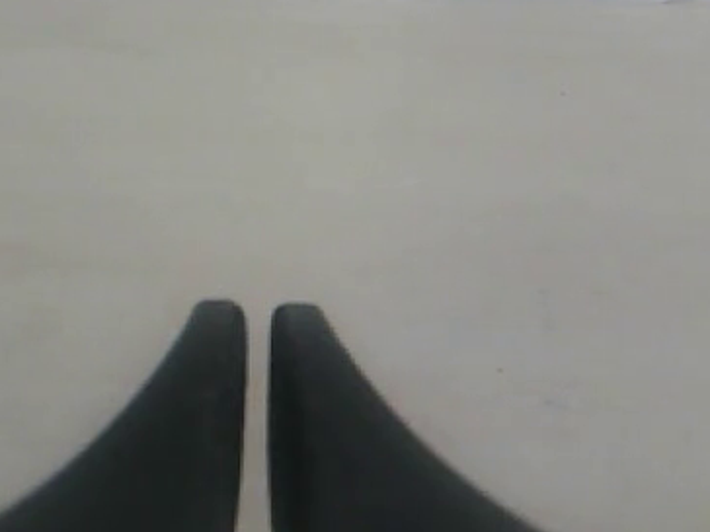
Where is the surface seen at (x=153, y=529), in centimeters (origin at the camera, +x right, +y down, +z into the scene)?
(-1.4, 1.8, 6.8)

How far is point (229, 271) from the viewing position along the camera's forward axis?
1.385 ft

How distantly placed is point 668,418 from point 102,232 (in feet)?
0.813

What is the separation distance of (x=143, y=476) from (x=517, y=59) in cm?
57.1

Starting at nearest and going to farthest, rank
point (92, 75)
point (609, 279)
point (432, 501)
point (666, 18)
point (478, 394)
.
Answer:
point (432, 501) < point (478, 394) < point (609, 279) < point (92, 75) < point (666, 18)

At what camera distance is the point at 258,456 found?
11.7 centimetres

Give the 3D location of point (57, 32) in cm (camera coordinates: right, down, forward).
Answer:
(-18.6, -14.6, 57.9)

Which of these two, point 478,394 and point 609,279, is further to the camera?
point 609,279

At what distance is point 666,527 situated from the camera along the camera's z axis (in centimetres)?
34.8

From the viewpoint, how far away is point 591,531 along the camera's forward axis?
34.3 cm

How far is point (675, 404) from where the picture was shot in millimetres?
392

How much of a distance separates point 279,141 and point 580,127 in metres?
0.174

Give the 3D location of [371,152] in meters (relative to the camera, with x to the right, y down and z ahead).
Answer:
(0.009, -0.060, 0.510)

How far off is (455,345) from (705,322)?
4.41 inches

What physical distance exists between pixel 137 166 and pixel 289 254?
0.101 m

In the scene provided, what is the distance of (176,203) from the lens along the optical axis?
45.6 centimetres

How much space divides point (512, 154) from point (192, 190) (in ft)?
0.576

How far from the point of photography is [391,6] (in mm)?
659

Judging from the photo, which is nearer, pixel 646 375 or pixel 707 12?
pixel 646 375

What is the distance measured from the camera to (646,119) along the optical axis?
0.570 metres

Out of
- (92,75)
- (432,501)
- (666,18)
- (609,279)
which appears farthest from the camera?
(666,18)

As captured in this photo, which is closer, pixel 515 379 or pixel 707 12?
pixel 515 379

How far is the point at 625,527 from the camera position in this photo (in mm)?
346
